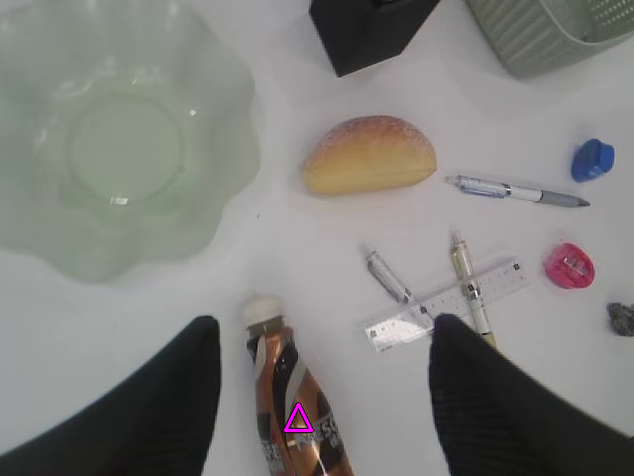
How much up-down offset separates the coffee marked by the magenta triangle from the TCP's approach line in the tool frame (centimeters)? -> Approximately 18.1 cm down.
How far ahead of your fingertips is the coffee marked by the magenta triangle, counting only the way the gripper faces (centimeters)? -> 17.3 cm forward.
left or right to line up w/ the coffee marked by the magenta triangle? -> From what I can see, left.
